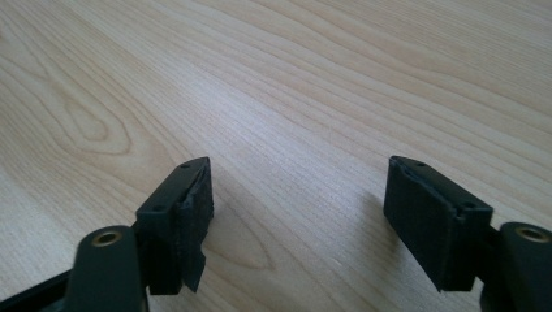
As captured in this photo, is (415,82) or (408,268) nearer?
(408,268)

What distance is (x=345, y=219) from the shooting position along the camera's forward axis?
0.346 feet

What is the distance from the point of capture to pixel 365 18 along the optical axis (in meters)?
0.165

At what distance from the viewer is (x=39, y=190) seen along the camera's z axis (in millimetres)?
112

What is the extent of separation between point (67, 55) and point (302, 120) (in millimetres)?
131

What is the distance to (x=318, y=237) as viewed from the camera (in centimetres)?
10.3

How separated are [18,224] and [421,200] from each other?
0.455 feet

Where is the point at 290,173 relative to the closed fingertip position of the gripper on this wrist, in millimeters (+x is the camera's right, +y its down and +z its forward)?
(-3, 1, 3)

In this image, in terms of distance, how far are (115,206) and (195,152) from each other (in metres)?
0.037

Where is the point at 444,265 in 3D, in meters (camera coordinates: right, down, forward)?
(0.039, 0.025, 0.064)

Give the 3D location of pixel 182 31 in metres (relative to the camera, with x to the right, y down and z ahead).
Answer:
(-0.052, -0.070, 0.159)

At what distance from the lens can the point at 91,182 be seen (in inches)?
4.48

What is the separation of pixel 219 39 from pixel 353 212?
0.115 m

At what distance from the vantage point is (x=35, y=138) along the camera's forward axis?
0.408 feet

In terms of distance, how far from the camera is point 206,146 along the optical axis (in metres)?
0.122

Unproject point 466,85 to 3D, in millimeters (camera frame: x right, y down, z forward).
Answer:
(93, -35, 137)

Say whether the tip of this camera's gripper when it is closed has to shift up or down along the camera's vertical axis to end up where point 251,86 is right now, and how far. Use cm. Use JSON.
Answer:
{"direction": "up", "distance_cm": 4.0}

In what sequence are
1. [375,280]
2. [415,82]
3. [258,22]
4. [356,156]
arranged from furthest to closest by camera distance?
[258,22] → [415,82] → [356,156] → [375,280]

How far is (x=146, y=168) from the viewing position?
11.7 centimetres

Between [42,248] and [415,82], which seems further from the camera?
[415,82]

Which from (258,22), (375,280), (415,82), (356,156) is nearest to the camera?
(375,280)

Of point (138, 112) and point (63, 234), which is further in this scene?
point (138, 112)

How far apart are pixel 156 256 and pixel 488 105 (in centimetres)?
15.0

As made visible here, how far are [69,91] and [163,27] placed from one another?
60 millimetres

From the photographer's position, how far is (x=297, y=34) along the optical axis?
158 millimetres

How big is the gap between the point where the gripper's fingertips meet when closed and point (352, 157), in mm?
24

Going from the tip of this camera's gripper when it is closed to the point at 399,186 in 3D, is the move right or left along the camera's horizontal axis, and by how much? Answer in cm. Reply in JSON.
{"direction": "right", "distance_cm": 2.7}
